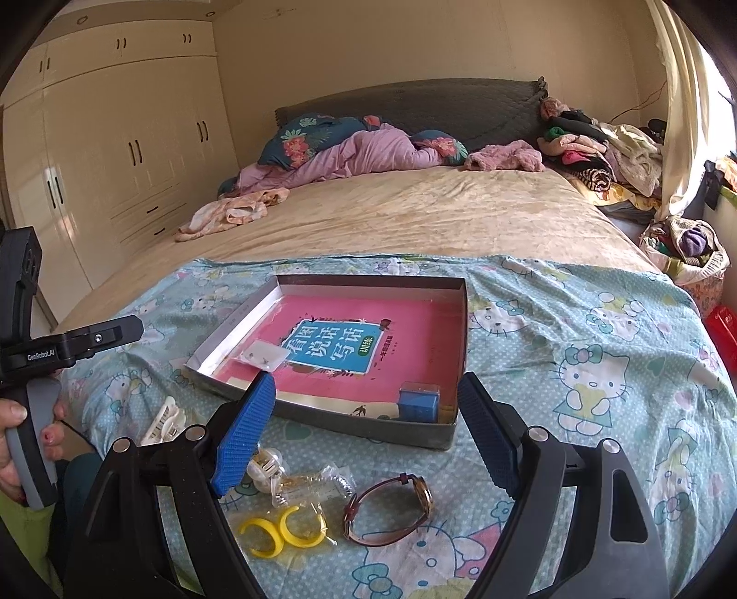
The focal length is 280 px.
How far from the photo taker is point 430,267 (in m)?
0.465

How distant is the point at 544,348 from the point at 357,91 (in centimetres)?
229.0

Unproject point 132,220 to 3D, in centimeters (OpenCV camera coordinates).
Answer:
(-185.8, -65.0, 160.5)

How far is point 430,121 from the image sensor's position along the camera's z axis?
1.648 metres

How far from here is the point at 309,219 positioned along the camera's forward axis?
842 millimetres

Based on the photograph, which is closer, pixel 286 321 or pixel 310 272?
pixel 286 321

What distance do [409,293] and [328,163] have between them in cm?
131.1

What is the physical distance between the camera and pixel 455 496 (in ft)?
0.576

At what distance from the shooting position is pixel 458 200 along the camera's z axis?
2.595 ft

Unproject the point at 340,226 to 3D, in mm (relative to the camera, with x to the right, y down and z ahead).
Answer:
(-67, -197, 718)

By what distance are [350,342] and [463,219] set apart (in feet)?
1.608

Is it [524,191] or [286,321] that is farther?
[524,191]

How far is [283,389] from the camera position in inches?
11.40

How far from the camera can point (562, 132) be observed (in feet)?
3.642

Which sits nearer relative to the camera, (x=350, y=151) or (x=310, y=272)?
(x=310, y=272)

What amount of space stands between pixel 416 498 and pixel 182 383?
318mm

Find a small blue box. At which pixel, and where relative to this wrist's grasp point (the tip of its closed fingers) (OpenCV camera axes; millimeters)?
[418, 402], offset (39, 39, 75)

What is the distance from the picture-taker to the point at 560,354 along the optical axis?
0.805 feet

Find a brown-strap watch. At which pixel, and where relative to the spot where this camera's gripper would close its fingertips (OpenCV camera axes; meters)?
[392, 507], offset (0.020, 0.126, 0.051)
